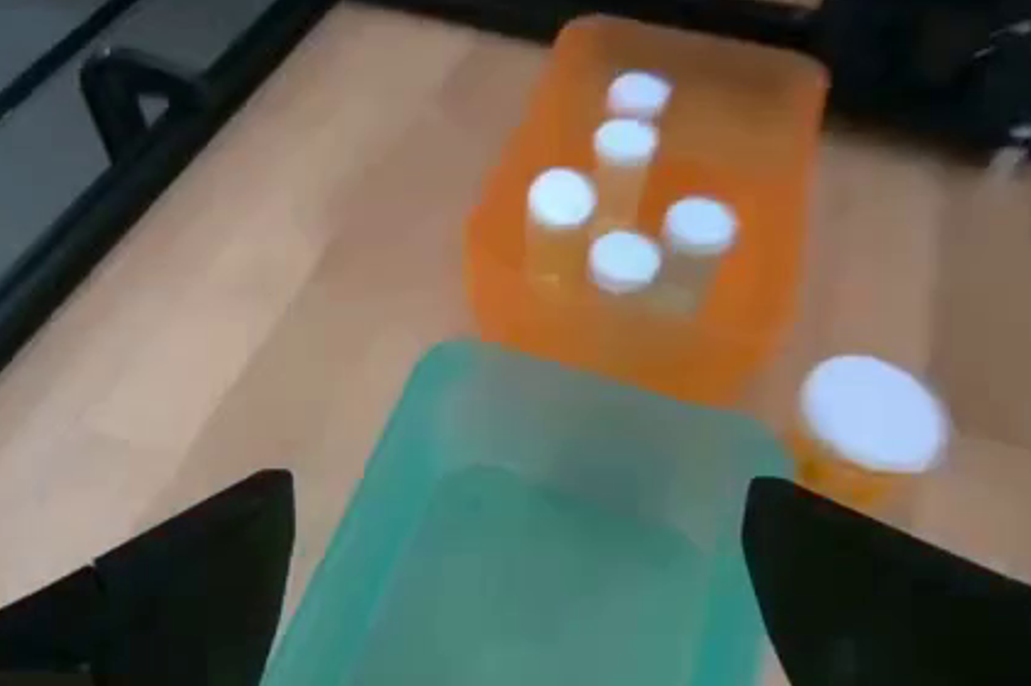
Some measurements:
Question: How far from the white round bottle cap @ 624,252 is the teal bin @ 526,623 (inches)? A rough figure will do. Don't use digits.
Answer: six inches

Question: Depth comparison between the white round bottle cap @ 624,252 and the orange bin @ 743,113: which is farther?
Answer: the orange bin

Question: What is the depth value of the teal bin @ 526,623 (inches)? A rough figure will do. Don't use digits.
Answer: eleven inches

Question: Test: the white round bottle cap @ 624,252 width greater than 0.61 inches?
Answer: yes

